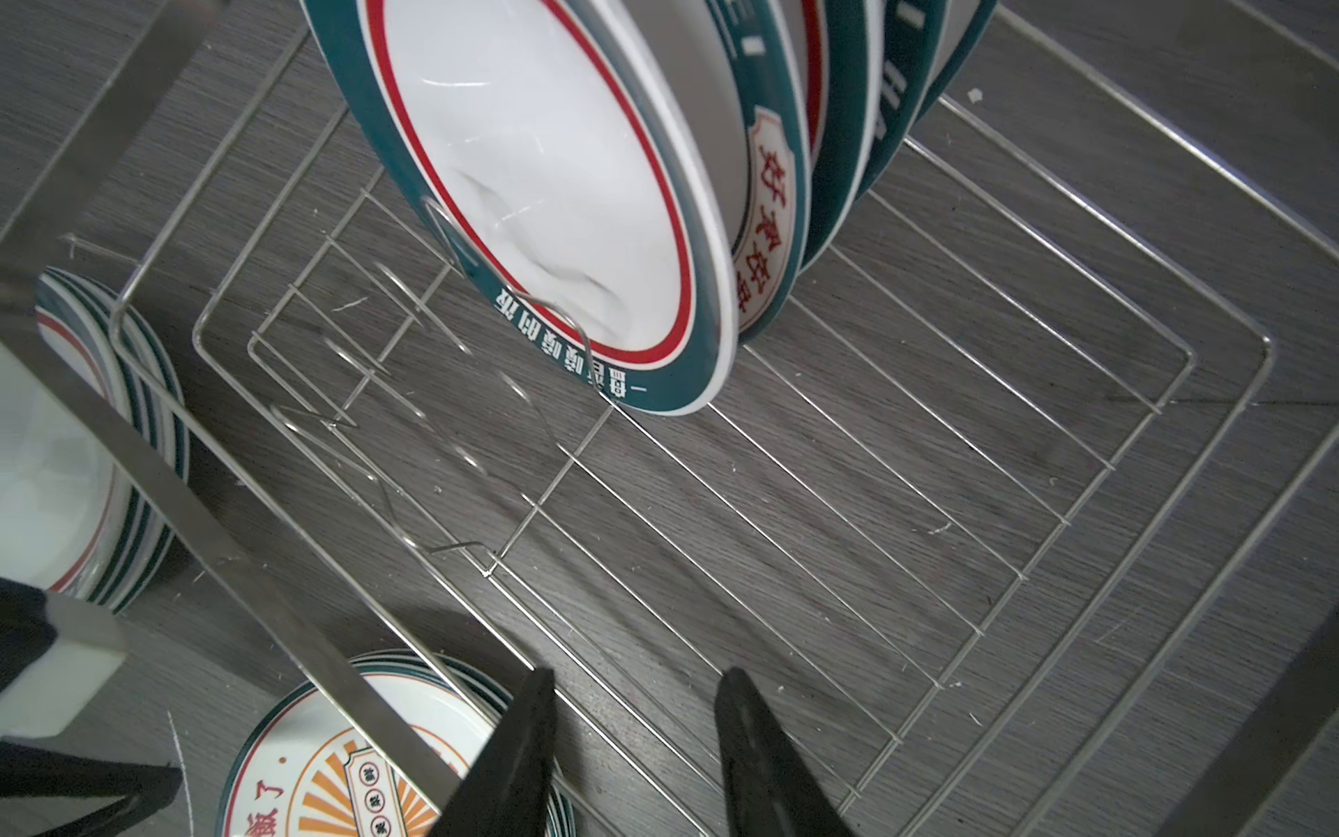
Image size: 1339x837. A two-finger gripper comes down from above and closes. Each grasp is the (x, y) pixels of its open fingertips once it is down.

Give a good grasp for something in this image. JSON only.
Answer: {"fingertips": [[247, 495], [281, 462]]}

